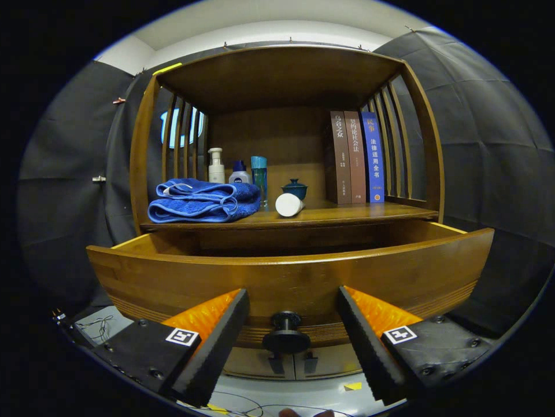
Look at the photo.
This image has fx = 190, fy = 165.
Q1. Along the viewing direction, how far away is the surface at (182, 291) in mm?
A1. The camera is 144 millimeters from the surface at (182, 291).

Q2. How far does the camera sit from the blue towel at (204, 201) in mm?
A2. About 282 millimeters.

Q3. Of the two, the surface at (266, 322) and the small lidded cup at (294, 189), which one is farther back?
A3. It's the small lidded cup at (294, 189).

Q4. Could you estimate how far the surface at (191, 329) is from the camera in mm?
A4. Its depth is about 78 millimeters.

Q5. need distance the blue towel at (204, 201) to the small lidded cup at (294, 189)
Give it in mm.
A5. My estimate is 253 millimeters.

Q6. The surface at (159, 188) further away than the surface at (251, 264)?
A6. yes

